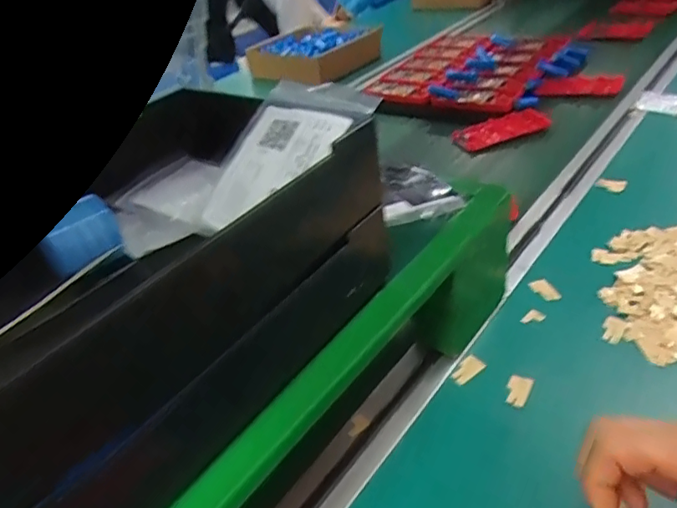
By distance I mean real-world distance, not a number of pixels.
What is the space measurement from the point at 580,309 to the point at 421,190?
17.2 centimetres

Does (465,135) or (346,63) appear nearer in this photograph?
(465,135)

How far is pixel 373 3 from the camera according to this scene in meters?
1.743

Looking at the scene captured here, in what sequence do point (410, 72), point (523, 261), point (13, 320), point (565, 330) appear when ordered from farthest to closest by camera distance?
point (410, 72) → point (523, 261) → point (565, 330) → point (13, 320)

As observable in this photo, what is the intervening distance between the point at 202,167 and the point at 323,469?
8.98 inches

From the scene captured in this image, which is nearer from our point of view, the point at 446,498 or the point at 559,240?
the point at 446,498

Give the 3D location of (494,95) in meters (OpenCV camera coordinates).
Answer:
(0.233, -0.236, 0.820)

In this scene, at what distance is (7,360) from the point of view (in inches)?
10.26

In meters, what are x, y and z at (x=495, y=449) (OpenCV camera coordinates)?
(0.114, 0.143, 0.401)

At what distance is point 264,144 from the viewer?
0.303m

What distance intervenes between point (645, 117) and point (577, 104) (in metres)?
0.130

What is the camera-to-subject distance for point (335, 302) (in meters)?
0.346

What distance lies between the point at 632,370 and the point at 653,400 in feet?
0.089

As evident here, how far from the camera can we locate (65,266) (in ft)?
0.899

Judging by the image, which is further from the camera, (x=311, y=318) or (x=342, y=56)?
(x=342, y=56)

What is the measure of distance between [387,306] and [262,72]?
0.871 meters

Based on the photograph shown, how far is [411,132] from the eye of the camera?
81.0 centimetres

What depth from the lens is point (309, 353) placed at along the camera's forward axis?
354 mm

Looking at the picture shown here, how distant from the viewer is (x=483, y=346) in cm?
43.4

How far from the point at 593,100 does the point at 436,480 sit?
0.639 metres

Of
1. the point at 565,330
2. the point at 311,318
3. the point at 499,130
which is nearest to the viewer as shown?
the point at 311,318

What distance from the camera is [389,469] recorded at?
1.415 ft

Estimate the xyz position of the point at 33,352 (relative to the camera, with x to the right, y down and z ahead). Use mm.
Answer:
(-150, 48, 270)
